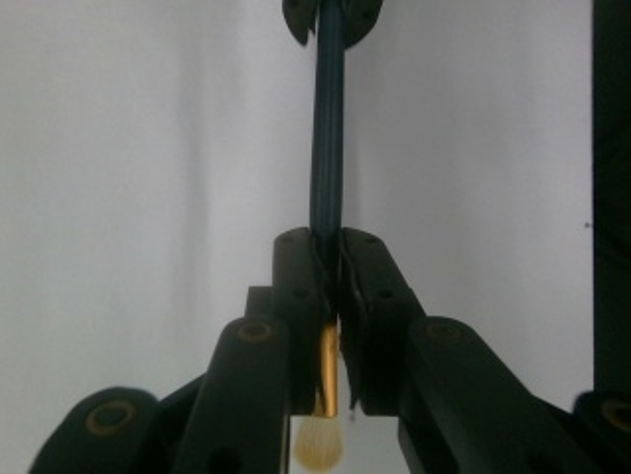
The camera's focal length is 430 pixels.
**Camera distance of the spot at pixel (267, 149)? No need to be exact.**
172 mm.

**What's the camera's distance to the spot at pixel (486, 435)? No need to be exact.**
51 mm.

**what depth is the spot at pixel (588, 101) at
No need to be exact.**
190 mm.

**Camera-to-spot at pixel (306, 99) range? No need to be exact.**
174 mm.

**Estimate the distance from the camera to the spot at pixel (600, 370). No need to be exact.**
289 mm.

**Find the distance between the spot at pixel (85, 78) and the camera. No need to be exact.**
162 mm.

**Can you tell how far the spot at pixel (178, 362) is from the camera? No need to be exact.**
167 mm.

